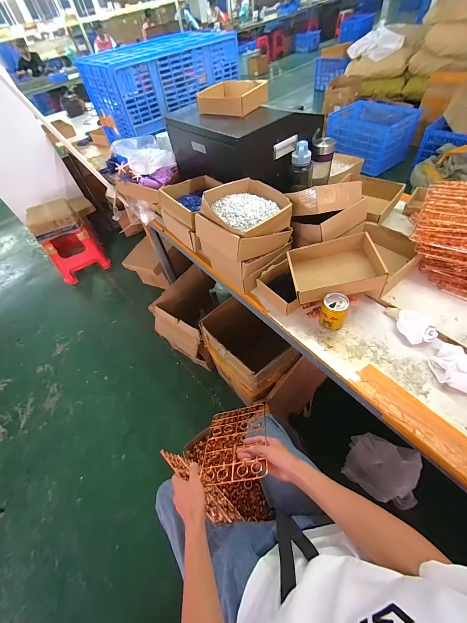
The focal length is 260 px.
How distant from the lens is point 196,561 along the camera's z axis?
1.443ft

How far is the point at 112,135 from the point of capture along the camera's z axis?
1.27m

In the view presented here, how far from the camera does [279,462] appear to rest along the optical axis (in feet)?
1.85

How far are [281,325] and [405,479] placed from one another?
74.3 cm

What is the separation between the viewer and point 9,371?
1489 millimetres

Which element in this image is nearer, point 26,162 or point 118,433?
point 118,433

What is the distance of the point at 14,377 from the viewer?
4.789ft

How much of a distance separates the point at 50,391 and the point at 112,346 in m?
0.38

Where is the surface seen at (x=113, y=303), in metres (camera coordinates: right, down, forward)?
(-0.817, -0.056, 1.743)

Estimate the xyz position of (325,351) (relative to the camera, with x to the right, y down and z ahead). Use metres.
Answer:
(0.230, 0.099, 0.640)

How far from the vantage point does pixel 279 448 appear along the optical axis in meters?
0.59

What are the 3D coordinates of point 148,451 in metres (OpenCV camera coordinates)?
(-0.382, 0.625, 1.143)

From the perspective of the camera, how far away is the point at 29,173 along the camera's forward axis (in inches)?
71.21

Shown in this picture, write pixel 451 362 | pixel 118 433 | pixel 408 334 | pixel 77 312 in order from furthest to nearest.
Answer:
pixel 77 312 → pixel 118 433 → pixel 408 334 → pixel 451 362

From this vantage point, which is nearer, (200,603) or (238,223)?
(200,603)

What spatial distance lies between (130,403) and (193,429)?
0.37 metres

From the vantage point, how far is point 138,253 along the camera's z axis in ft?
5.32

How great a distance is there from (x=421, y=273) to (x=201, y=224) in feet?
2.05

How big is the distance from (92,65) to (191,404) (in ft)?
4.91

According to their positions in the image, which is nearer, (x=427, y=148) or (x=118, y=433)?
(x=118, y=433)

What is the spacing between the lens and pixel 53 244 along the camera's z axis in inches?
65.35

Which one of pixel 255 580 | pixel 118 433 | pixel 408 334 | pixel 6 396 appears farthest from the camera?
pixel 6 396

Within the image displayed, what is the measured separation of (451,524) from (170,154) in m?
1.60
